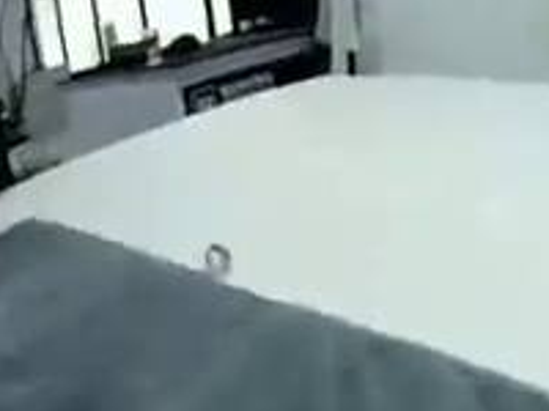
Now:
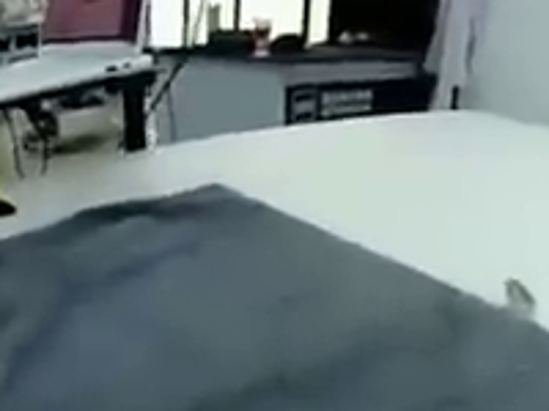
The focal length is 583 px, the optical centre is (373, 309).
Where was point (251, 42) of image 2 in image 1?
[143, 53]
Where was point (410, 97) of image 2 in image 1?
[305, 71]
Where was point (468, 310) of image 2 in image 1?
[165, 276]
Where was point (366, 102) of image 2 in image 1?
[265, 86]
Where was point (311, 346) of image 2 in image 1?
[32, 331]
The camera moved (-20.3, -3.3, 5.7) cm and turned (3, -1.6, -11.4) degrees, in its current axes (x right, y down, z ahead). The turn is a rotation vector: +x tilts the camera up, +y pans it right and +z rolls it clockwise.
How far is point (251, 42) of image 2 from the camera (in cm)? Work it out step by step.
Same point in image 1: (143, 53)
Lens distortion: too large to triangulate
Depth ≈ 245.3 cm
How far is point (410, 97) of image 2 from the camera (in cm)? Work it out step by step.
Same point in image 1: (305, 71)
Lens distortion: too large to triangulate
Depth ≈ 277.9 cm
